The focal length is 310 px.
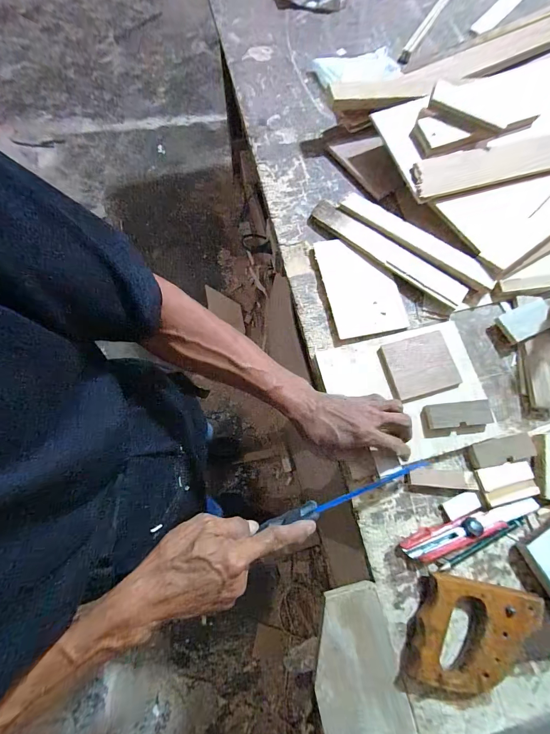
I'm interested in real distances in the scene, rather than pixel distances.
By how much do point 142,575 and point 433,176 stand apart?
0.625 meters

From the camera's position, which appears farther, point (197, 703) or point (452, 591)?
point (197, 703)

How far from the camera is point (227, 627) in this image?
1093mm

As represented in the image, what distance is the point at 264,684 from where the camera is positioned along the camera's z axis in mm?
1032

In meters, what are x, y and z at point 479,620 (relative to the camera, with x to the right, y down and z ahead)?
(0.235, 0.291, 0.358)

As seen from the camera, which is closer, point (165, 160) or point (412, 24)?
point (412, 24)

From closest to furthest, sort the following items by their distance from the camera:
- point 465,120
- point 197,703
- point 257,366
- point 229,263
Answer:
1. point 257,366
2. point 465,120
3. point 197,703
4. point 229,263

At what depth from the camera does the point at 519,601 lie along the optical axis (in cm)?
36.7

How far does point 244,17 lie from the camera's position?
0.668m

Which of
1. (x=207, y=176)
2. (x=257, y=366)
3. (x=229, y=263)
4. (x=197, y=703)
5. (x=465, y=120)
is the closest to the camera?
(x=257, y=366)

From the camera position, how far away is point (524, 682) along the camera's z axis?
36.5 centimetres

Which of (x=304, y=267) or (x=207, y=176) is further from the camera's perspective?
(x=207, y=176)

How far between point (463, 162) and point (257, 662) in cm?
147.9

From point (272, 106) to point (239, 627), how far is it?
4.894 ft

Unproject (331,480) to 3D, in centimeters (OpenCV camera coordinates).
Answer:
(21.2, 42.3, 116.7)

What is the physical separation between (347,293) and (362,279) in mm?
37

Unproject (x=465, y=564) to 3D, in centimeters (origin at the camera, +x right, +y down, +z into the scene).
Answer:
(24.3, 25.1, 39.8)

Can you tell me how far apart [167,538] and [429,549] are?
0.312m

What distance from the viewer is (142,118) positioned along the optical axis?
5.854 ft

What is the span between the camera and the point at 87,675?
103.9cm

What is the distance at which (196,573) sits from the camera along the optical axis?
10.49 inches

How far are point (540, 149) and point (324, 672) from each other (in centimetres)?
82.0

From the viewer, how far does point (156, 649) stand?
1.061 m
